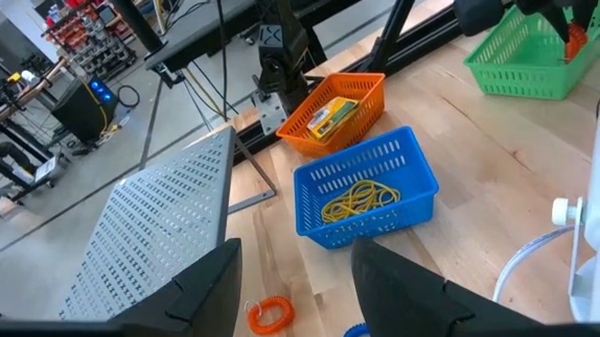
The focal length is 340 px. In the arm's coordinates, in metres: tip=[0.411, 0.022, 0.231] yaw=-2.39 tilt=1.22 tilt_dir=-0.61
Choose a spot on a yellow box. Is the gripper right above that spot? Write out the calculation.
Yellow box: pixel (331, 113)
Going straight down, the gripper lands: below the image
Error right in the image: about -0.014 m
Error up in the image: about 0.391 m
Image right, in the arm's axes = (cos(yaw), sin(yaw)) = (cos(-2.39), sin(-2.39)) = (-0.731, -0.683)
Image up, in the arm's axes = (-sin(yaw), cos(yaw)) = (0.683, -0.731)
Move = error right * image right + error up * image up = -0.014 * (-0.731, -0.683) + 0.391 * (0.683, -0.731) = (0.277, -0.276) m
New position = tip + move = (0.411, 0.022) + (0.277, -0.276) = (0.688, -0.254) m
Distance to move = sqrt(0.277^2 + (-0.276)^2) = 0.391 m
Lined up (within 0.02 m)? 0.391 >= 0.02, so no
